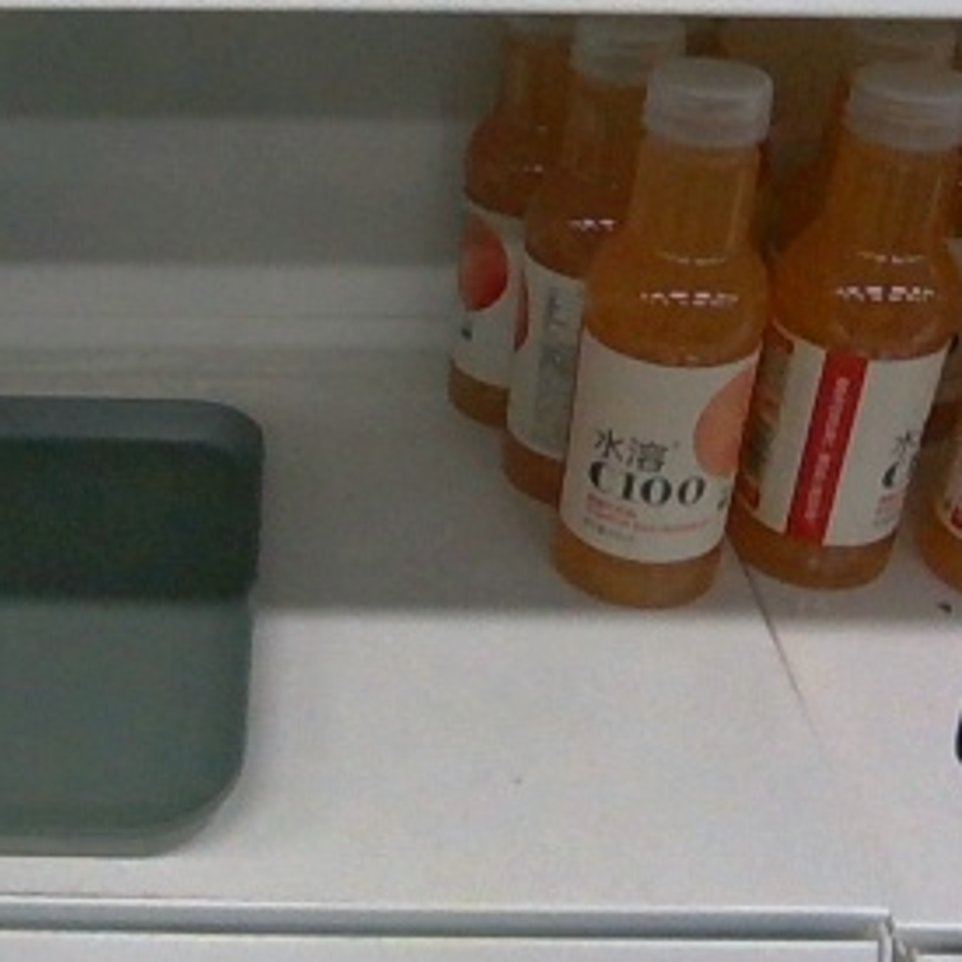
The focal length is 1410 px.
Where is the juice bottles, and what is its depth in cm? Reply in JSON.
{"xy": [774, 355], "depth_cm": 50.5}
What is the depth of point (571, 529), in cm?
53.6
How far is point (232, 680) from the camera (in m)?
0.485
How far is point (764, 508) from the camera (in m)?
0.535
